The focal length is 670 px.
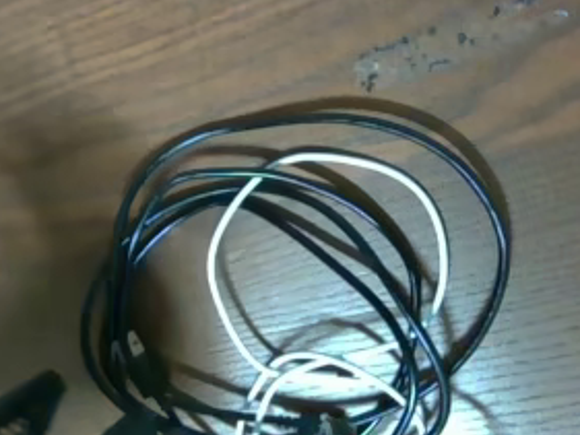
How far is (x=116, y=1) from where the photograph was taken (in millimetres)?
305

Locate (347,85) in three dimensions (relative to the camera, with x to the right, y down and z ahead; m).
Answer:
(0.024, -0.055, 0.288)

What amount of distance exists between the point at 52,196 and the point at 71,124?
0.126ft

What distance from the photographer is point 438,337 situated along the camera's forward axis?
299 mm

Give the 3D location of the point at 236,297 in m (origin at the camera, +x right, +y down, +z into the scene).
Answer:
(-0.026, 0.039, 0.318)

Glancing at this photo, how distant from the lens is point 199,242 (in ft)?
1.04

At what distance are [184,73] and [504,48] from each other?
0.14m

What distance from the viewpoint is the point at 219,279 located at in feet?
1.05

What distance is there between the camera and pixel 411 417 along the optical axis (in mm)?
301

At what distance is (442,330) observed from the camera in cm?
29.8

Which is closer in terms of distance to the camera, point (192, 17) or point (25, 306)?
point (192, 17)

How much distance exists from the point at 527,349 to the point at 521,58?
0.394 ft

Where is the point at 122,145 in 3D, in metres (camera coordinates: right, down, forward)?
(-0.080, -0.034, 0.318)

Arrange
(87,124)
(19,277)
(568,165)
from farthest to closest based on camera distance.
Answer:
(19,277) > (87,124) > (568,165)

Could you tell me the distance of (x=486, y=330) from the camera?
29.1cm

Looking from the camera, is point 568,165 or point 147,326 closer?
point 568,165

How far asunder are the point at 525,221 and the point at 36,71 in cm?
23.4

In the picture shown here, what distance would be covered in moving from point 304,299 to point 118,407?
0.388ft

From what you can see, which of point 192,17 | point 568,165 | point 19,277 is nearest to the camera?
point 568,165

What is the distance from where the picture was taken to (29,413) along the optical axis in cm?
30.7

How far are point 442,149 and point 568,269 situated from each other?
71mm

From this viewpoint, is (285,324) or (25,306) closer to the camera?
(285,324)

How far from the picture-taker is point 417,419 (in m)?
0.30
